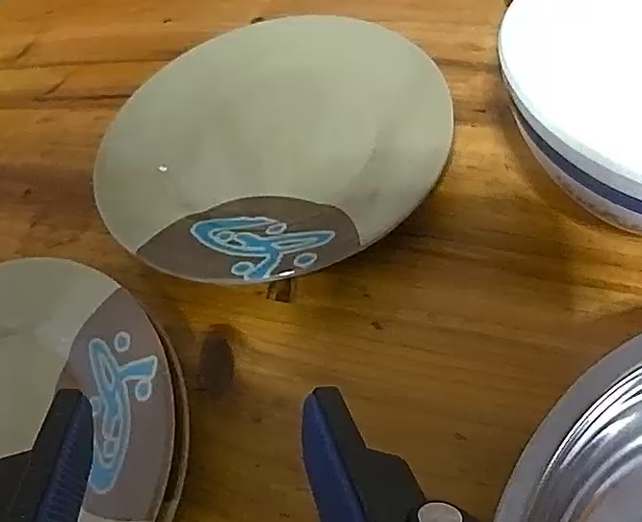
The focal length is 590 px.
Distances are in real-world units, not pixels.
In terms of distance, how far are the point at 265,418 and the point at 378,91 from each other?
0.139 m

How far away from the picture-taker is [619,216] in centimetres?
15.9

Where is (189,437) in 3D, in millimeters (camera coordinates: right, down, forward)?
(-39, 54, 172)

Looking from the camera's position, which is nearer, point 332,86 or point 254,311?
point 254,311

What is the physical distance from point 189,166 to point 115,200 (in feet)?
0.114

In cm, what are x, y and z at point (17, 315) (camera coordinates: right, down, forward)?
(-11.7, 2.2, 20.9)

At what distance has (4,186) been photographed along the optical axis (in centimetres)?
27.5

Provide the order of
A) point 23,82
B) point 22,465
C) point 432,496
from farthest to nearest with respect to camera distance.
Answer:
1. point 23,82
2. point 432,496
3. point 22,465

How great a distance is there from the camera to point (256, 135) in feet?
0.808

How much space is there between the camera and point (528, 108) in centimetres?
16.1

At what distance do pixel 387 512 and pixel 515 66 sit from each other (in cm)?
13.7

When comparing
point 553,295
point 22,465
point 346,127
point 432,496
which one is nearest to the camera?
point 22,465

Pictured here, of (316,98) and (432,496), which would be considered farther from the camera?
(316,98)

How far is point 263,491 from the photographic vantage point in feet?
0.564

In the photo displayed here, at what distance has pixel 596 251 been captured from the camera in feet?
0.648

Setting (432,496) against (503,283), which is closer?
(432,496)

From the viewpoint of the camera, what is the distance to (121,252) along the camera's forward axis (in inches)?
9.23

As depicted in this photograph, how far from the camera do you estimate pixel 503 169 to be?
0.225 metres

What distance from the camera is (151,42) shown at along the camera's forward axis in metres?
0.321

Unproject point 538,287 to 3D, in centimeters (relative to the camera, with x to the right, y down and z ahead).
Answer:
(7.6, 0.9, 19.5)

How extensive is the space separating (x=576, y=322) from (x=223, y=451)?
0.123 m

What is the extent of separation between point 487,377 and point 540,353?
0.064ft

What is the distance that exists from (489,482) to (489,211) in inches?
3.85
